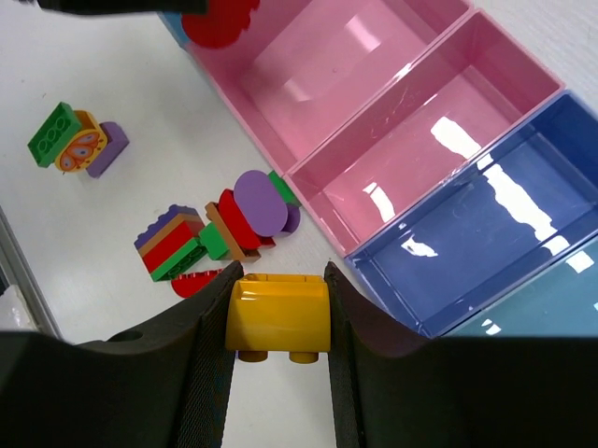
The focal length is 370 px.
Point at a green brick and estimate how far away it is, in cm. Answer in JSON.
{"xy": [63, 125], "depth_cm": 37.3}
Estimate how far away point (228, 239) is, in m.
0.329
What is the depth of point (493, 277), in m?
0.274
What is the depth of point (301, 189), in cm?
26.7
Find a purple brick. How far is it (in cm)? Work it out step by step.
Pixel: (175, 209)
Endpoints: (137, 237), (190, 207)
Span in the image = sqrt((190 - 137)^2 + (237 - 207)^2) = 61 px
True span: about 6.1 cm
Distance from the camera = focal length * true span / span in the image = 370 * 6.1 / 61 = 37.0 cm
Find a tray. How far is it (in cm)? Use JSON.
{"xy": [503, 219], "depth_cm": 27.6}
